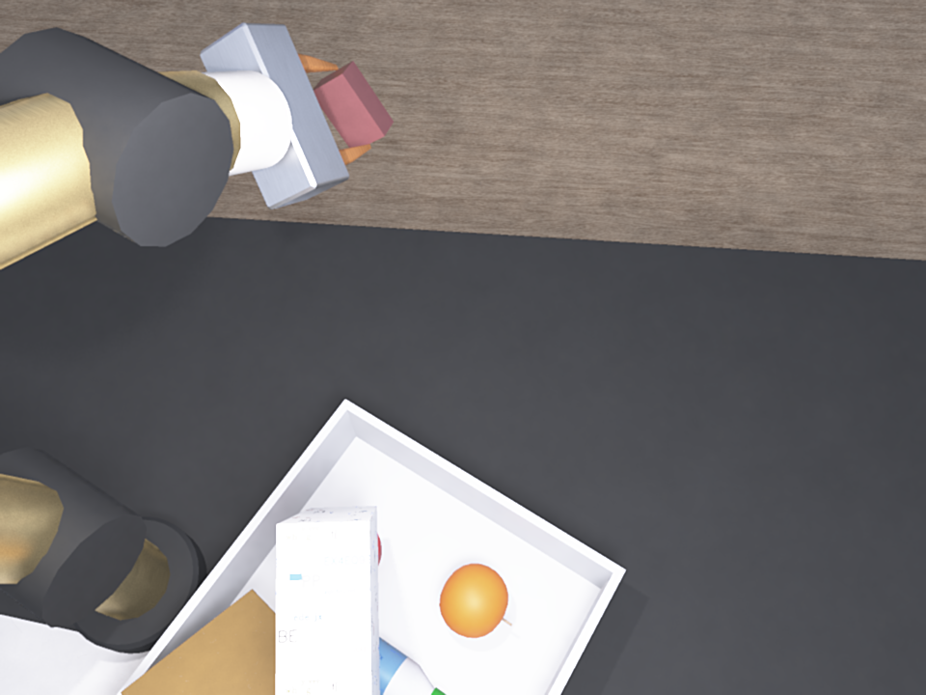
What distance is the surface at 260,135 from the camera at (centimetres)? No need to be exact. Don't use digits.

Fifty-one centimetres.

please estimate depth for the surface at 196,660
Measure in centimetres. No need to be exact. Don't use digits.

Sixty centimetres.

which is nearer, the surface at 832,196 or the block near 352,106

The block near 352,106.

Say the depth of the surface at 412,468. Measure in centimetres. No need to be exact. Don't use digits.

Seventy-seven centimetres.

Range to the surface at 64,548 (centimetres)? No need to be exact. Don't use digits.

Fifty-one centimetres.

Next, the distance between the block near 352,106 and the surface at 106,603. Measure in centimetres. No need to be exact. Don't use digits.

Forty-five centimetres.

